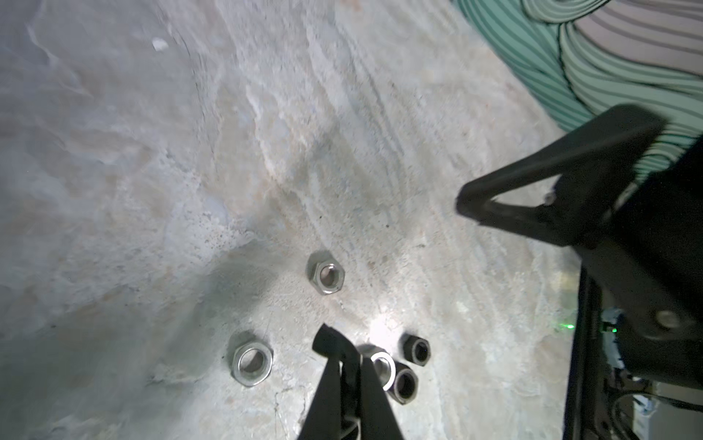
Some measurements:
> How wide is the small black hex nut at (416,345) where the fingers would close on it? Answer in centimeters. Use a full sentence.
The real-world width of the small black hex nut at (416,345) is close to 2.3 cm.
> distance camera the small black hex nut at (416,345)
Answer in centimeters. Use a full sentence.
The scene depth at the small black hex nut at (416,345) is 18.3 cm.
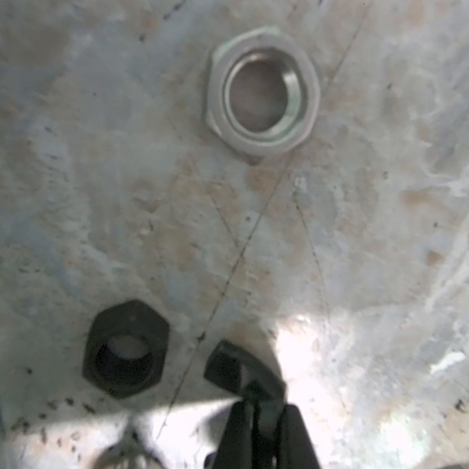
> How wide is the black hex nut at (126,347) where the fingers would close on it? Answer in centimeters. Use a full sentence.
The real-world width of the black hex nut at (126,347) is close to 1.8 cm.
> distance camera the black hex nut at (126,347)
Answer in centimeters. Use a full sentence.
The scene depth at the black hex nut at (126,347) is 9.2 cm.
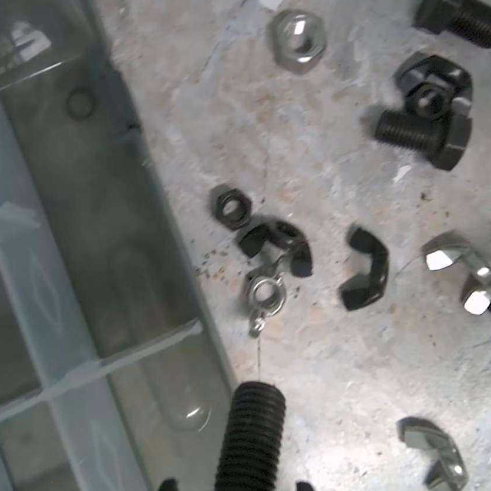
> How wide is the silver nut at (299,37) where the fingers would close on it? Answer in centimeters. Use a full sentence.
The real-world width of the silver nut at (299,37) is close to 2.7 cm.
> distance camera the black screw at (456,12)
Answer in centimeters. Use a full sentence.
The scene depth at the black screw at (456,12) is 18.9 cm.
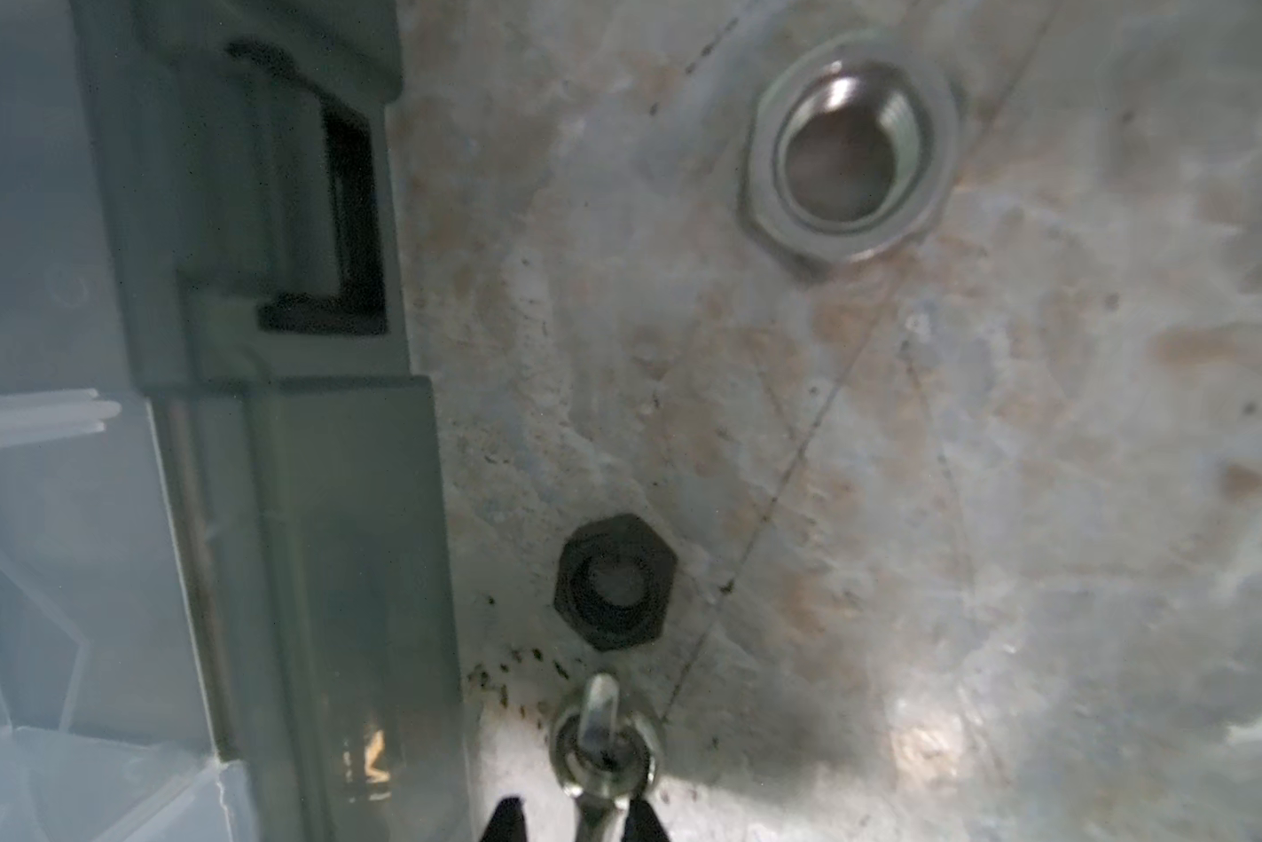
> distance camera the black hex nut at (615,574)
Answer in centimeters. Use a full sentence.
The scene depth at the black hex nut at (615,574) is 9.8 cm.
